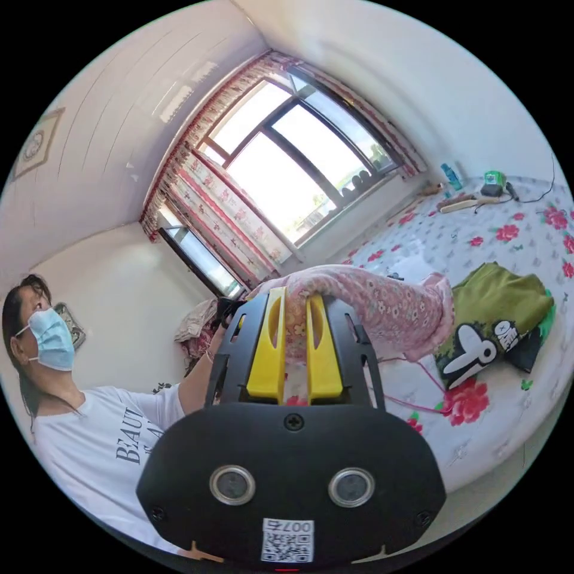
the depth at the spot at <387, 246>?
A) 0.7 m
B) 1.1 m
B
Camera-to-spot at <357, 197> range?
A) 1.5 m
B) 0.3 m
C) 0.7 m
A
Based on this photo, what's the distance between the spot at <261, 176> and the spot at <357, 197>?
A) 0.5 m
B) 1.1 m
B
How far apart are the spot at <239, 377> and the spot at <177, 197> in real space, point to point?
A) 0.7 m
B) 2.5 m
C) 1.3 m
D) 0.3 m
B
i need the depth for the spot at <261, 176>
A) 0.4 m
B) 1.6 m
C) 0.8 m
B
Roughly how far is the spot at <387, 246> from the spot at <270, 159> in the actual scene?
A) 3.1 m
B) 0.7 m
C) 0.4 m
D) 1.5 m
D
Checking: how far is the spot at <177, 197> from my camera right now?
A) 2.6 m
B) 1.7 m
B
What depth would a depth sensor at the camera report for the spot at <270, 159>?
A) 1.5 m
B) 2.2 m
A
